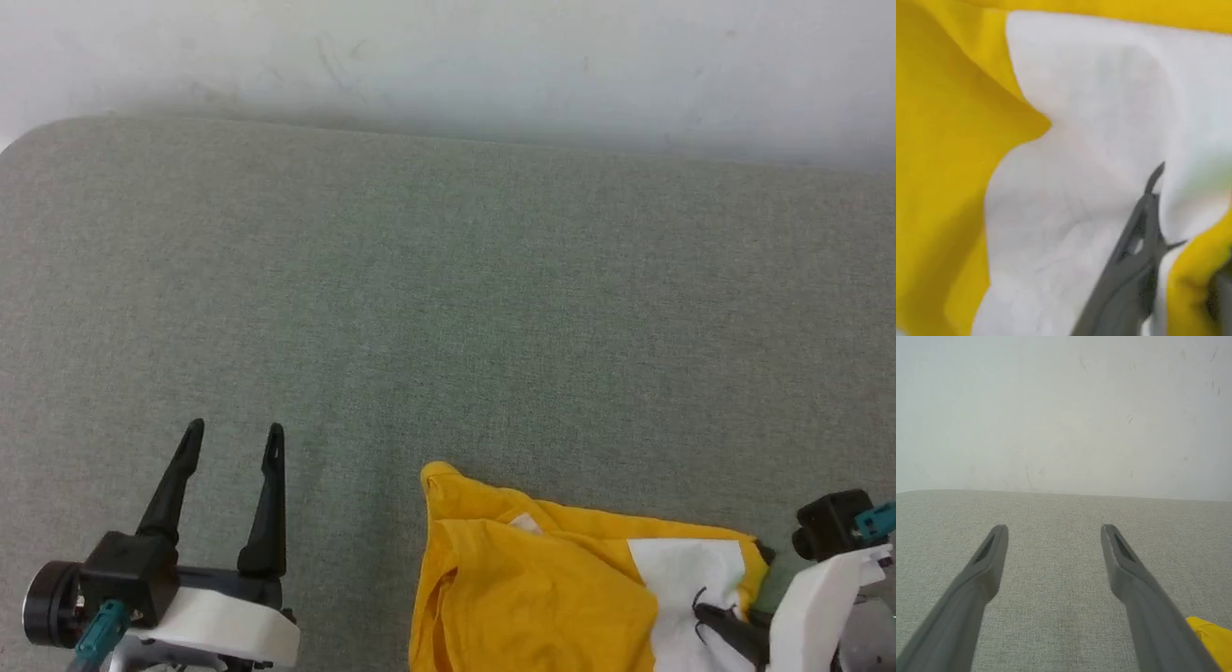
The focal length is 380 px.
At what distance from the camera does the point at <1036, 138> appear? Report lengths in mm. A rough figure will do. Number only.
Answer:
113
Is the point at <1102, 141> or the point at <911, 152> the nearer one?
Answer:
point at <1102, 141>
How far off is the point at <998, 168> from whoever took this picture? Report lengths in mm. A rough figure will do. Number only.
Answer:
116
